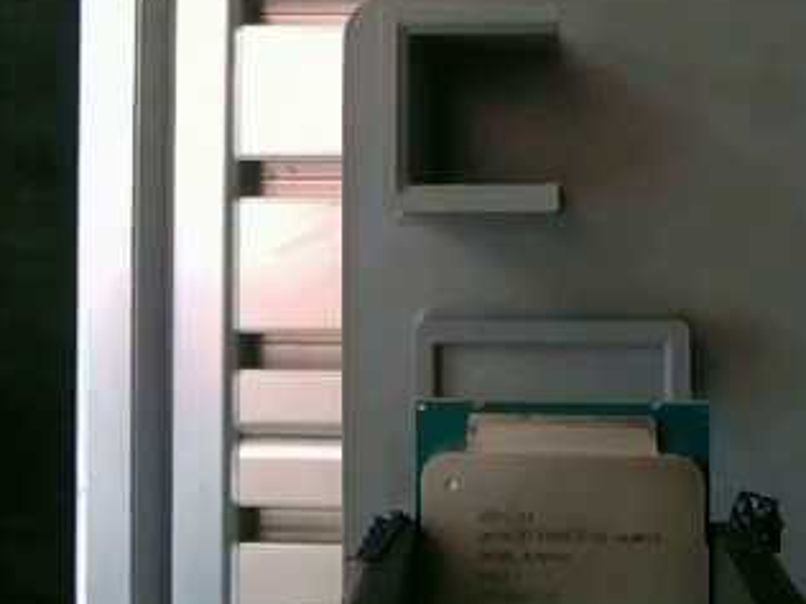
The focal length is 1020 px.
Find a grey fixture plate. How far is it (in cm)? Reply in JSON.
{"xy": [695, 121], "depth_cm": 22.4}
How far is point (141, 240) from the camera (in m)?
0.23
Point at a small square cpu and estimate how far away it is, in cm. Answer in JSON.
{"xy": [564, 513], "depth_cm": 15.2}
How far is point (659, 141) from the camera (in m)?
0.22
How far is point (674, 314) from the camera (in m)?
0.22
